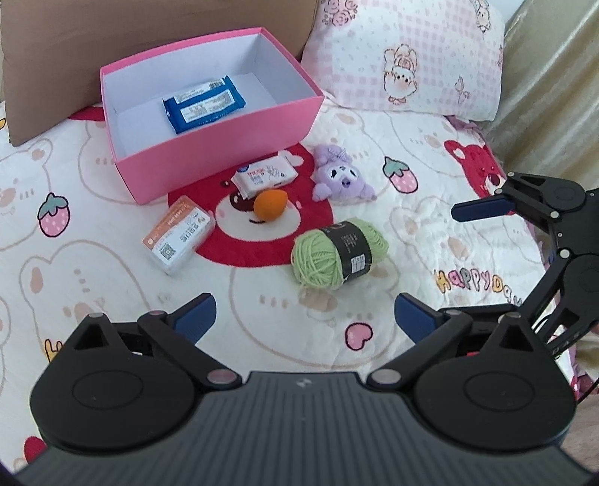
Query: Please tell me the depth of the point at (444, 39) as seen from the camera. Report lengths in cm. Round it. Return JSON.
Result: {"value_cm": 47}
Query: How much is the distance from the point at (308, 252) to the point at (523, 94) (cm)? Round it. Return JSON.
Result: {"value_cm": 98}
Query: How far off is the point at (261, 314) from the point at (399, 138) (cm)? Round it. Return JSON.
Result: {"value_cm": 42}
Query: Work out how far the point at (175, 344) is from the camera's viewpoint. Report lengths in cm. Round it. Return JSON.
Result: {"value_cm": 7}
